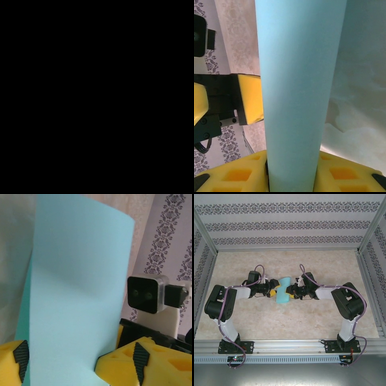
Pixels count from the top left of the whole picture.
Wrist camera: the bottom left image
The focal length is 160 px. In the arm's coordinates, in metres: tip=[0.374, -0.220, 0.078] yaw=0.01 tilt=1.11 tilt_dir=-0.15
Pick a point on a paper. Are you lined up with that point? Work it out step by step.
Paper: pixel (79, 294)
Going straight down, the gripper lands at: (49, 334)
Gap right in the image ≈ 0.022 m
Gap up in the image ≈ 0.023 m
Image right, in the arm's axes = (cos(yaw), sin(yaw)) = (cos(0.01), sin(0.01)) = (1.000, 0.010)
Image up, in the arm's axes = (-sin(yaw), cos(yaw)) = (-0.010, 1.000)
Move = gap right × image right + gap up × image up = 0.022 × (1.000, 0.010) + 0.023 × (-0.010, 1.000) = (0.022, 0.023) m
Goal = tip + move = (0.374, -0.220) + (0.022, 0.023) = (0.396, -0.197) m
Length of the move = √(0.022² + 0.023²) = 0.032 m
Lined up (within 0.02 m)? 0.032 ≥ 0.02, so no
